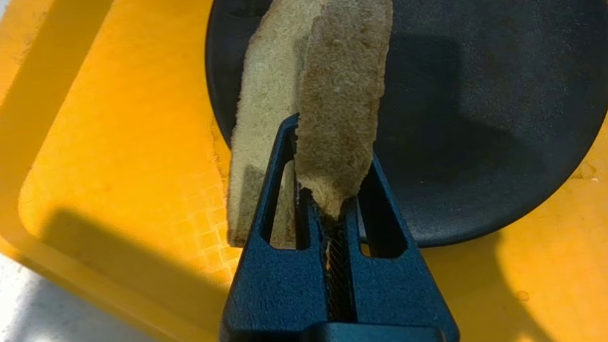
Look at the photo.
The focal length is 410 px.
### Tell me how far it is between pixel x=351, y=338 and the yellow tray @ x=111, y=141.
About 20.6 cm

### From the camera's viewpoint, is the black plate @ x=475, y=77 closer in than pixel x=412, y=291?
No

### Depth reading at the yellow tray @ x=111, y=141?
About 23.0 cm

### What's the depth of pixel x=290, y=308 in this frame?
About 7.2 cm

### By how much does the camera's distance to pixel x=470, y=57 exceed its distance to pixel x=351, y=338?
About 14.6 cm

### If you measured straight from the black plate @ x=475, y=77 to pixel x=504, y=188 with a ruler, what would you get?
About 5.7 cm

